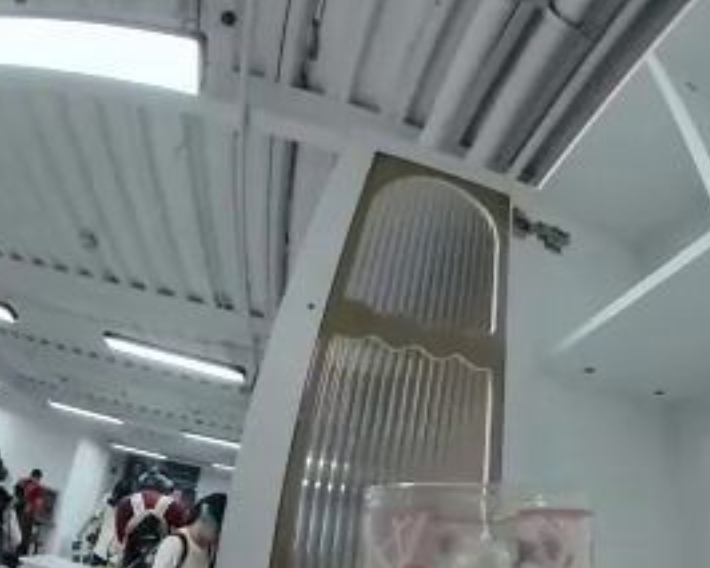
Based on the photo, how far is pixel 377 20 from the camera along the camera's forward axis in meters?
1.460

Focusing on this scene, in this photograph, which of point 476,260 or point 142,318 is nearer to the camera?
point 476,260

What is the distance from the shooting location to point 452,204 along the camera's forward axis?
22.69 inches

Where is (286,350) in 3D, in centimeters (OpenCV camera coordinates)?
(-6.9, 6.5, 41.5)

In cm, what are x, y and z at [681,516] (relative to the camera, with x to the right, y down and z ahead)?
(41.2, 29.2, 34.5)

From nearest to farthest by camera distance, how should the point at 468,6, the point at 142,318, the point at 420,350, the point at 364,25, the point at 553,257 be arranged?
the point at 420,350 < the point at 553,257 < the point at 468,6 < the point at 364,25 < the point at 142,318

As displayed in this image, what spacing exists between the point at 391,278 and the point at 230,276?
2617 mm

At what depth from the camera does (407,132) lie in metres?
1.709

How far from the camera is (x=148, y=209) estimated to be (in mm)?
2565

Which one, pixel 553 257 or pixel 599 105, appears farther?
pixel 599 105

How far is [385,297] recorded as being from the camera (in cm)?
46.9

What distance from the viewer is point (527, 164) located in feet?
4.196

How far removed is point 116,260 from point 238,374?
128.7 cm

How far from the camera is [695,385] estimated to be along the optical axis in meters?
0.383

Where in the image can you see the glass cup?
(471, 537)

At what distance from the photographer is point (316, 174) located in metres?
2.107

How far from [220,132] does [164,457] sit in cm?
354.8

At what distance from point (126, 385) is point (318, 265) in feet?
13.536
